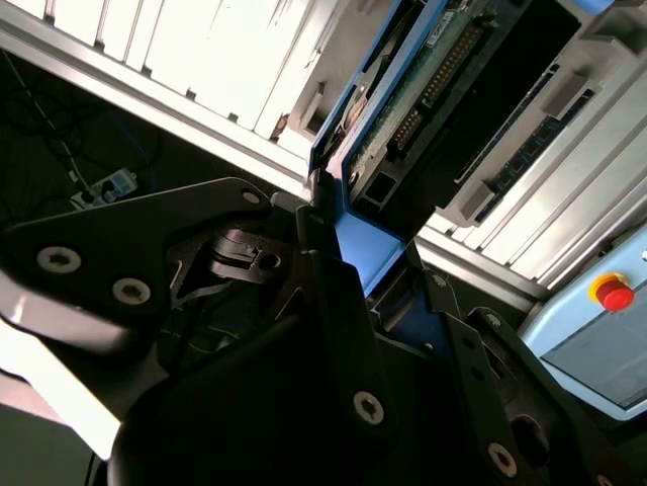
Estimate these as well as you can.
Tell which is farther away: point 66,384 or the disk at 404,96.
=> The disk at 404,96
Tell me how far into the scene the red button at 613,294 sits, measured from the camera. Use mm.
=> 377 mm
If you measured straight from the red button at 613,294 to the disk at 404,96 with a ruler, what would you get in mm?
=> 366 mm
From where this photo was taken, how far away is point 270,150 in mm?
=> 366 mm
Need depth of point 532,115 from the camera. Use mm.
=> 337 mm
